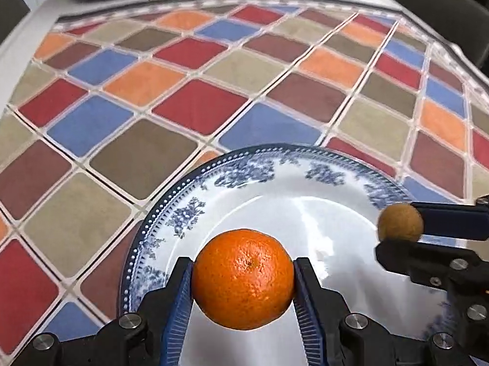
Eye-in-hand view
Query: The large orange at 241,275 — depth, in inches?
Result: 3.9 in
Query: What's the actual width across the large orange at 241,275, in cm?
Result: 3.7 cm
